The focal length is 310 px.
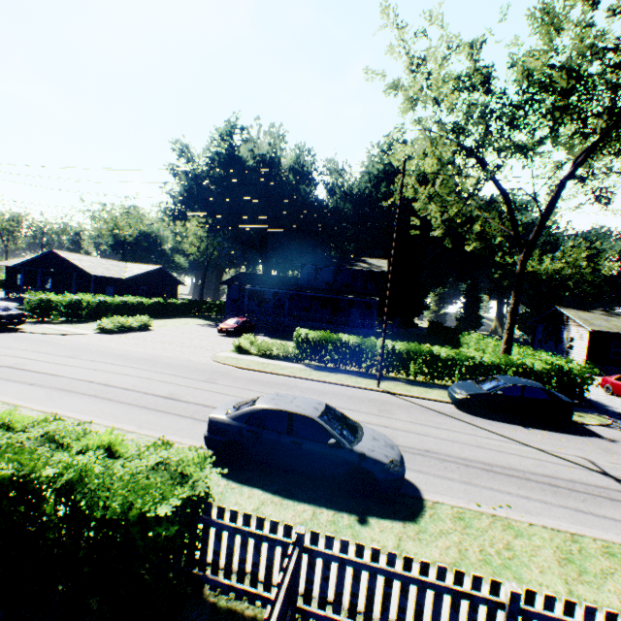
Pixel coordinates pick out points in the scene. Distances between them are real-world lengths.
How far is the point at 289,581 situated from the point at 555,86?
19.8 metres

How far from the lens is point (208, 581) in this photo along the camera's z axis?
4.32m

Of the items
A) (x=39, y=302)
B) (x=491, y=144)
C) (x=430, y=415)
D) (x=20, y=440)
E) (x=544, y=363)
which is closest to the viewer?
(x=20, y=440)

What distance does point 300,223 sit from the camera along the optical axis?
48.2 meters

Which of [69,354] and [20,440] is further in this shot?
[69,354]

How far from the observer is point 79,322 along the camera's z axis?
27891 millimetres

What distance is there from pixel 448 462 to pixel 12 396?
14166mm

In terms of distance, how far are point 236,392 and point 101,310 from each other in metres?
25.8

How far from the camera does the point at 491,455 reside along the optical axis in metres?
9.86

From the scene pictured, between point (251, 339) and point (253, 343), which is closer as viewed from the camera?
point (253, 343)

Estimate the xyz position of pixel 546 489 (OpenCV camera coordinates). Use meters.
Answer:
(6.24, 4.73, 8.20)

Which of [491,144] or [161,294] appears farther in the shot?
[161,294]

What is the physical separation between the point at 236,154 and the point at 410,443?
193 feet

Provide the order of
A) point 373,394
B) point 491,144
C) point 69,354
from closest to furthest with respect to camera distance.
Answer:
point 373,394, point 69,354, point 491,144

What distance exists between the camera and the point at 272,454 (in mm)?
7211

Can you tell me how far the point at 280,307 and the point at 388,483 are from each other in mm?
35144

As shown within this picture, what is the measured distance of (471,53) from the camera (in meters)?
14.8

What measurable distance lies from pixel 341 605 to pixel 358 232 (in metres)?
63.6

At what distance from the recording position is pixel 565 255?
62.1 m

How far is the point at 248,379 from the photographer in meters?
15.5

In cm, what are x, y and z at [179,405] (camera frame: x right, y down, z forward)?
(-474, 341, 1120)

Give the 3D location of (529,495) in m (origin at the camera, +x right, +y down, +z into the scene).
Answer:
(5.52, 4.66, 7.83)

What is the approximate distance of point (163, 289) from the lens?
45.8 meters
